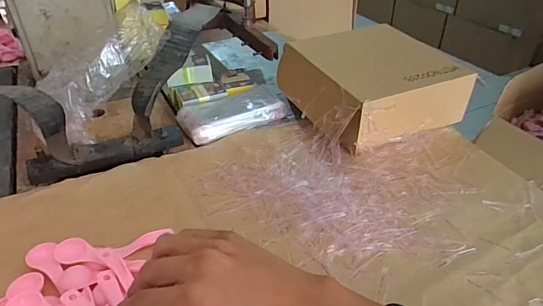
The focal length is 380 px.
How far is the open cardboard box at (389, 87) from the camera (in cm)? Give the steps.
Edges: (294, 105), (472, 70)
Physical size ≈ 34.4 cm
Size in pixels = √((472 − 294)² + (105 − 70)²) = 181 px
Depth = focal length × physical size / size in pixels = 380 × 34.4 / 181 = 72.2 cm
